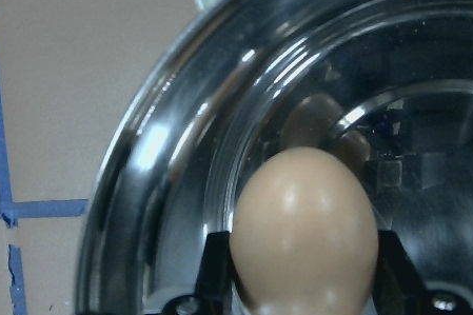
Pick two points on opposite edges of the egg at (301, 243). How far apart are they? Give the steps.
Actual size ≈ 4.2 cm
Opposite edges: (230, 243), (377, 243)
Size in pixels = 377 − 230 = 147 px
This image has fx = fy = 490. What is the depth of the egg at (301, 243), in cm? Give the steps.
Distance from the camera = focal length × actual size / size in pixels = 490 × 4.2 / 147 = 14.0 cm
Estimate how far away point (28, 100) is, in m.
0.287
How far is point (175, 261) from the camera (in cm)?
16.0
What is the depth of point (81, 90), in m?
0.281
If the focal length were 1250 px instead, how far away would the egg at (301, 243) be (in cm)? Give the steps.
Distance from the camera = focal length × actual size / size in pixels = 1250 × 4.2 / 147 = 35.7 cm
